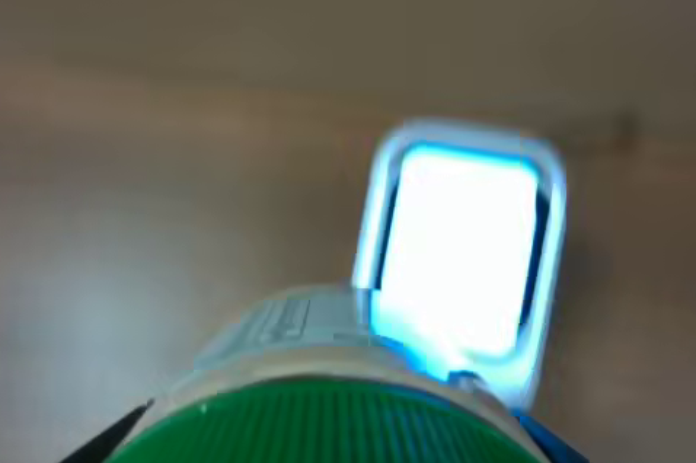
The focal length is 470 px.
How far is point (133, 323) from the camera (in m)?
0.292
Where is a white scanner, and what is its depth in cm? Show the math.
Position in the image: (462, 252)
Edge pixels: (359, 242), (556, 277)
Size in pixels = sqrt((556 - 359)^2 + (277 - 242)^2) = 200 px
Physical size: about 9.0 cm
Depth = focal length * physical size / size in pixels = 470 * 9.0 / 200 = 21.1 cm
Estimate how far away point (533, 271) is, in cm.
21.0
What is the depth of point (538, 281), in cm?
21.0
